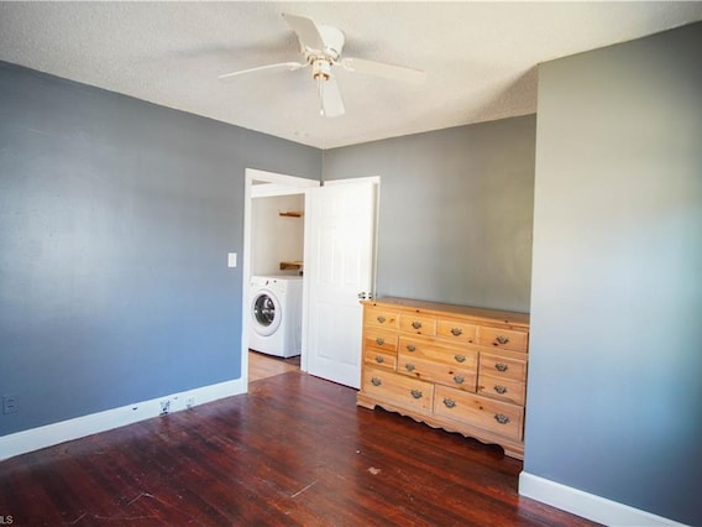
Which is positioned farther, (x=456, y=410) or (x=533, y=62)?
(x=456, y=410)

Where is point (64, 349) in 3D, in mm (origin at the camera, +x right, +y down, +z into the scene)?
(-1907, 574, 2768)

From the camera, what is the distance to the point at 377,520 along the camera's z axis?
6.66ft

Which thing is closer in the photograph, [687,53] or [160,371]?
[687,53]

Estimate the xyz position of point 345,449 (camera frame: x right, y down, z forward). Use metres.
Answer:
(-0.04, 1.25, 2.76)

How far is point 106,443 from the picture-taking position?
9.10ft

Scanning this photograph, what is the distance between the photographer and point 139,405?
313 cm

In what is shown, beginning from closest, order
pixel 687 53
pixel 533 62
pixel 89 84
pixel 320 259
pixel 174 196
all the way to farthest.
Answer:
pixel 687 53, pixel 533 62, pixel 89 84, pixel 174 196, pixel 320 259

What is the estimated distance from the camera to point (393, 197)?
393cm

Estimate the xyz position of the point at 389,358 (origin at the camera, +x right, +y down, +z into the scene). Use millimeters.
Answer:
(322, 776, 3369)

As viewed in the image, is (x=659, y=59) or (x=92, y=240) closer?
(x=659, y=59)

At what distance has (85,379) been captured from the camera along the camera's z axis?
287cm

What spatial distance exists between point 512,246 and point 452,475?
1709 mm

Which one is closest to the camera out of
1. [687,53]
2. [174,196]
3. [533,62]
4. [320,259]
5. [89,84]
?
[687,53]

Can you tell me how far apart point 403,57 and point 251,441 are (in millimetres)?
2612

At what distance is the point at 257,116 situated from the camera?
3.38 metres

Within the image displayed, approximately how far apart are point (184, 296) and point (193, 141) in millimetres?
1267

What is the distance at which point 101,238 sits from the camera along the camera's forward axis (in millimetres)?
2909

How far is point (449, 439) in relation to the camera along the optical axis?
2952mm

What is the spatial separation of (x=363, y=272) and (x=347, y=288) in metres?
0.26

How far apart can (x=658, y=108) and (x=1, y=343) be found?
3.83 meters

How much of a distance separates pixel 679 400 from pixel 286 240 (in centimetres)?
494

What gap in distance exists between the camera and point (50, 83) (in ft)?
8.71
